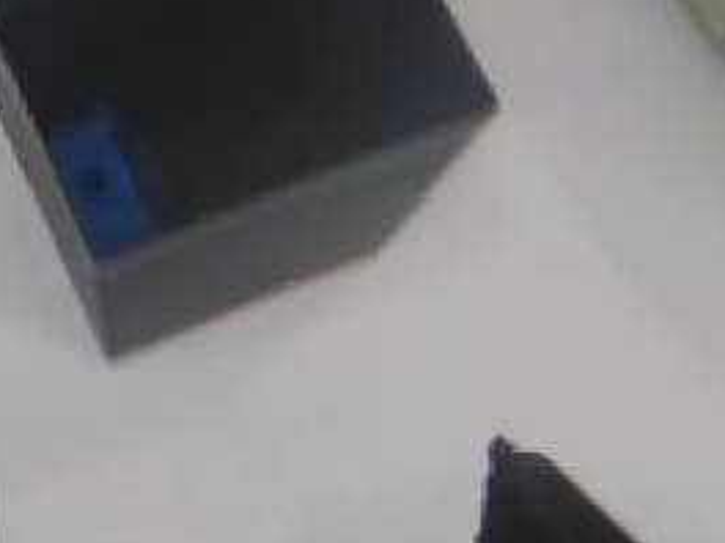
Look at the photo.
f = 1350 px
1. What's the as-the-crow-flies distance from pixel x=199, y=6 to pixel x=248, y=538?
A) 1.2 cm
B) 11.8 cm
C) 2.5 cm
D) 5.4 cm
B
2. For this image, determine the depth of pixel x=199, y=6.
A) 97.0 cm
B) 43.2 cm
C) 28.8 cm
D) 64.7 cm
C
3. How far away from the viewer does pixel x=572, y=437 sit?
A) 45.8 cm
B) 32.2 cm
B
